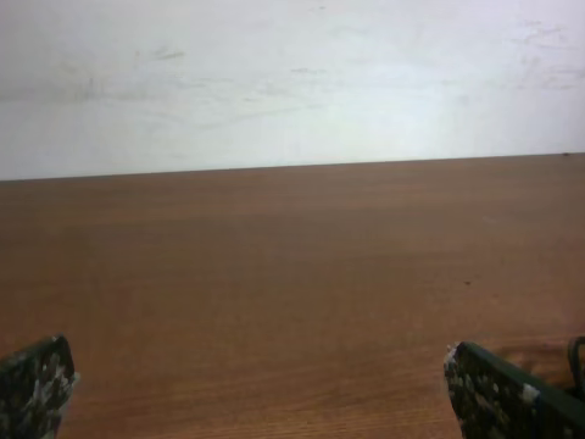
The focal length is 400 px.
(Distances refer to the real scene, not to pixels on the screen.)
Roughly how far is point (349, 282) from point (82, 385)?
0.243 metres

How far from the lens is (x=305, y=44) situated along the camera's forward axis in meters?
0.554

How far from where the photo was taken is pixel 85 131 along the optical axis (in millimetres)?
556

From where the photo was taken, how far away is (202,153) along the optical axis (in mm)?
603

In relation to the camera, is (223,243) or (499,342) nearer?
(499,342)

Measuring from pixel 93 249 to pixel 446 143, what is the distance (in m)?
0.556

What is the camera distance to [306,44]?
1.817 ft

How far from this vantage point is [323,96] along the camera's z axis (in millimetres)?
594

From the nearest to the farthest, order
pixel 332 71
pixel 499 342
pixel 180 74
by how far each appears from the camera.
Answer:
pixel 499 342, pixel 180 74, pixel 332 71

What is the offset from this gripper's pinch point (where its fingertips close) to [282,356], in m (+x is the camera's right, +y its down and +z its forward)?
(-0.002, 0.073, 0.212)

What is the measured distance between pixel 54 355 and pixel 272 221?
406 millimetres

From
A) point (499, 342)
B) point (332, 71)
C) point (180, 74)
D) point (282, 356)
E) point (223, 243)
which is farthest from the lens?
point (332, 71)

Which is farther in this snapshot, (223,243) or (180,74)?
(180,74)

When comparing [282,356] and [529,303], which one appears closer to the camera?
[282,356]

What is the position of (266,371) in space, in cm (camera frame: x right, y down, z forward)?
(-2.0, 11.3, 29.4)

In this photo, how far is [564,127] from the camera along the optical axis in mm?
691

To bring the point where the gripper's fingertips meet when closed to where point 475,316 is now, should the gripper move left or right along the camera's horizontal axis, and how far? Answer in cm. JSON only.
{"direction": "right", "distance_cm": 16.7}

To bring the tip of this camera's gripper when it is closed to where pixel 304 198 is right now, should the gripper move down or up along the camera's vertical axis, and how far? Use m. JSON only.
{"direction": "up", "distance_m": 0.063}

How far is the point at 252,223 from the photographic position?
479mm

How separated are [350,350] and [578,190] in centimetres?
47.6

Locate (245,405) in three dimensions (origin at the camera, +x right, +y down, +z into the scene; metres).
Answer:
(-0.033, 0.128, 0.269)

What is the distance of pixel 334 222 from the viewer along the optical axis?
488mm

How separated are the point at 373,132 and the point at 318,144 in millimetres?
89

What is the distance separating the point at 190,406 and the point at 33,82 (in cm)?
49.0

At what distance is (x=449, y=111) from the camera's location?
2.102 ft

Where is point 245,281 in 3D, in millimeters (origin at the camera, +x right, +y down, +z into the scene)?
(-46, 60, 386)

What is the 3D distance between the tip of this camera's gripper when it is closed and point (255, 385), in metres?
0.208
